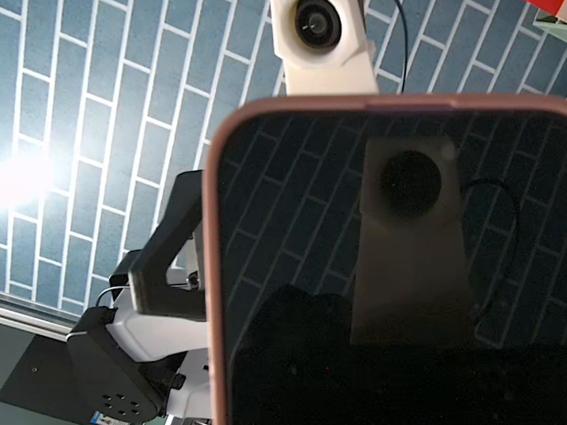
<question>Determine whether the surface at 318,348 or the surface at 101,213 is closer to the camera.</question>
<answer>surface at 318,348</answer>
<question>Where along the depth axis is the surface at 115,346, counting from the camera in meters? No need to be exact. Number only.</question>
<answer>0.43</answer>
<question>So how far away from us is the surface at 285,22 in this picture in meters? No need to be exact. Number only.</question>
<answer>0.18</answer>
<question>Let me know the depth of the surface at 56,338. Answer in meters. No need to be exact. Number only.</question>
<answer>0.86</answer>
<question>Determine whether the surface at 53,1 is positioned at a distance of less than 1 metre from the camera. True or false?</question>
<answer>true</answer>
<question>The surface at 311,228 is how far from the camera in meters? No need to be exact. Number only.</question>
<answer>0.08</answer>
